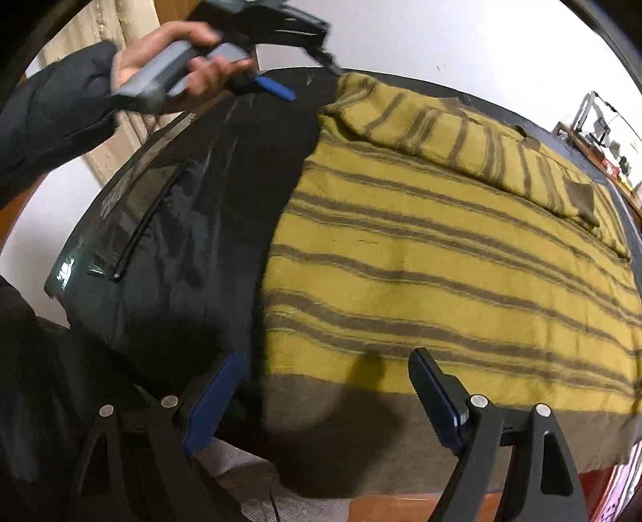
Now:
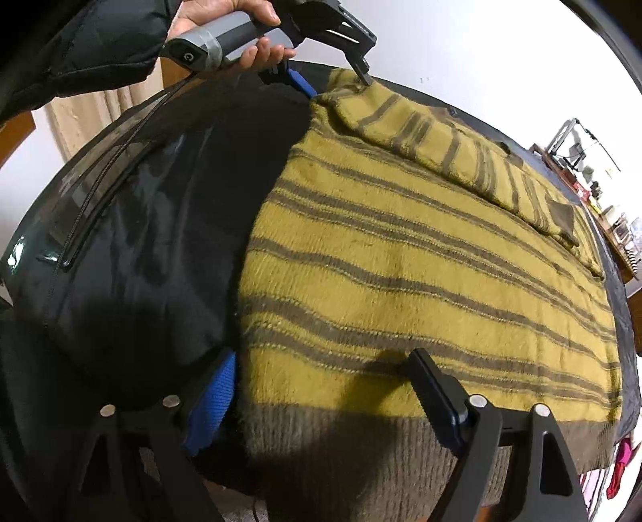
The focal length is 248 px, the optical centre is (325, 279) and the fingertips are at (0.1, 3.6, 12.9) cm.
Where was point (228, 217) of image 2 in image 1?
[254, 229]
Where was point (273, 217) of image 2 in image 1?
[289, 226]
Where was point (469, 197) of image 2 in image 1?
[477, 187]
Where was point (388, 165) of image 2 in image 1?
[395, 165]
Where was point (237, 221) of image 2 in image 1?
[262, 231]
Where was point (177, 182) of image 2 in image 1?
[207, 200]
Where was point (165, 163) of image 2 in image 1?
[195, 183]
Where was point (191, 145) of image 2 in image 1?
[217, 165]
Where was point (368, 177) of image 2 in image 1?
[376, 180]
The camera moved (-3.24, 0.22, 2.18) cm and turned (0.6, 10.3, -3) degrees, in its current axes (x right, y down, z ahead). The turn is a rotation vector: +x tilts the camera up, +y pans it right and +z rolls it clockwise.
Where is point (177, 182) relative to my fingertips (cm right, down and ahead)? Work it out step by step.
Same point in image 1: (207, 200)
Lens distortion: too large to triangulate
Depth ≈ 14.6 cm
Right of the camera ≈ -10.7 cm
Down from the camera ≈ -7.0 cm
Offset = (right, down, depth) − fingertips = (-10.7, -7.0, 14.6) − (0.1, 3.6, 12.9) = (-10.8, -10.6, 1.7) cm
Between the fingers? no
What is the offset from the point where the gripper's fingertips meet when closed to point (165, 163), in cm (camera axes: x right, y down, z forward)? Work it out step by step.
Same point in image 1: (195, 183)
Lens distortion: too large to triangulate
Depth ≈ 15.4 cm
Right of the camera ≈ -13.0 cm
Down from the camera ≈ -9.4 cm
Offset = (right, down, depth) − fingertips = (-13.0, -9.4, 15.4) − (0.1, 3.6, 12.9) = (-13.1, -13.0, 2.5) cm
Between the fingers? no
